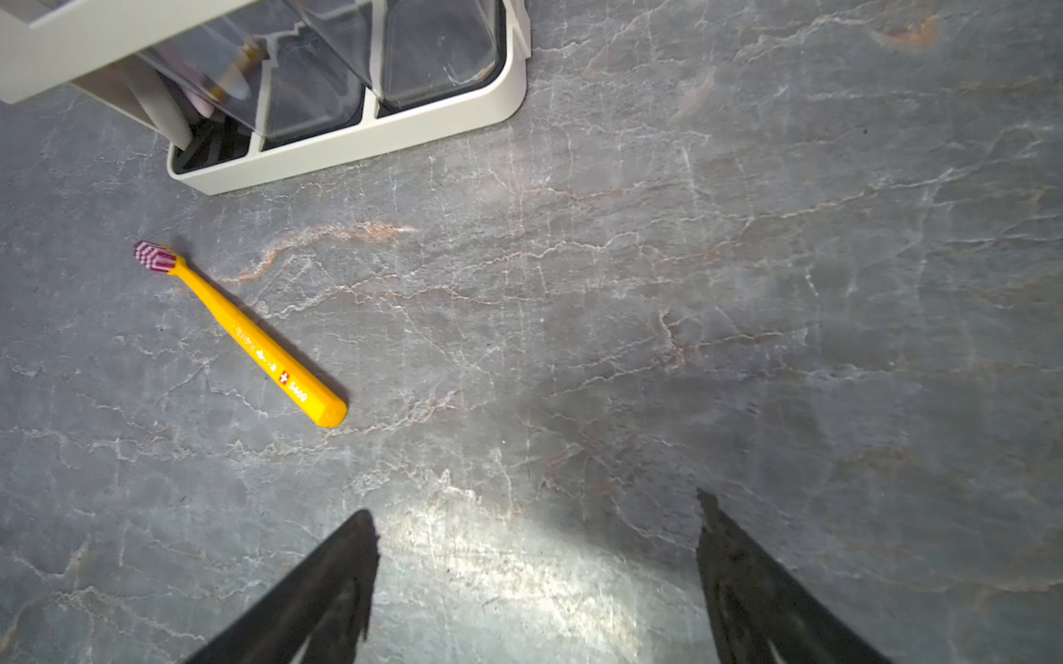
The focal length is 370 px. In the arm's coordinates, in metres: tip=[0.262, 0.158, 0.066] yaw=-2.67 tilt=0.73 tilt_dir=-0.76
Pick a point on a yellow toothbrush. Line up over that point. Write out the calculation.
Yellow toothbrush: at (297, 381)
Spot straight below the gripper: (576, 491)
Gap right in the picture: about -0.137 m
Gap up in the picture: about 0.042 m
Picture right, in the arm's axes = (cos(yaw), sin(yaw)) = (cos(-2.67), sin(-2.67)) = (-0.891, -0.454)
Picture up, in the arm's axes = (-sin(yaw), cos(yaw)) = (0.454, -0.891)
Move = gap right * picture right + gap up * picture up = -0.137 * (-0.891, -0.454) + 0.042 * (0.454, -0.891) = (0.141, 0.025) m
New position = tip + move = (0.262, 0.158) + (0.141, 0.025) = (0.403, 0.183) m
Length of the move = sqrt(0.141^2 + 0.025^2) = 0.143 m
Lined up already (within 0.02 m)? 0.143 >= 0.02, so no
